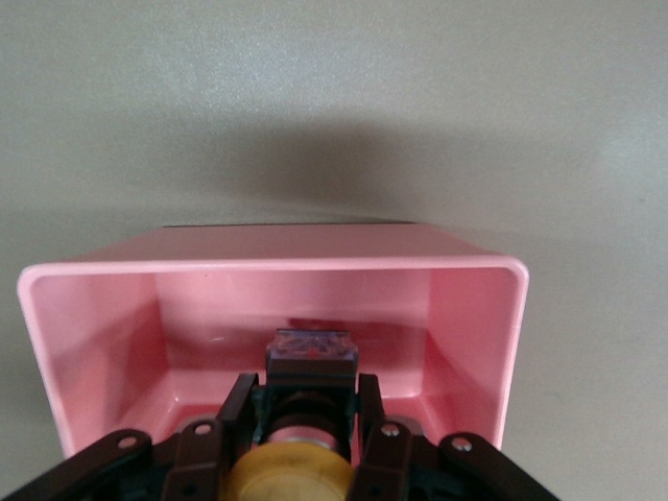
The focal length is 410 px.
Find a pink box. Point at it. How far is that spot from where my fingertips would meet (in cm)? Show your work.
Where the fingertips would meet: at (310, 399), depth ≈ 16.4 cm
Pink box: at (147, 324), depth ≈ 17.6 cm
Ahead = object depth − fingertip depth = 17.6 − 16.4 = 1.2 cm
Right of the fingertips ≈ -7.2 cm
Down from the fingertips ≈ -2.8 cm
Straight-line distance = √(ahead² + right² + down²) = √(1.2² + (-7.2)² + (-2.8)²) = 7.8 cm
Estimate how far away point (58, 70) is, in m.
0.158
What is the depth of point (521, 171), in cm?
18.0
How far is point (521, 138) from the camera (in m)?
0.176
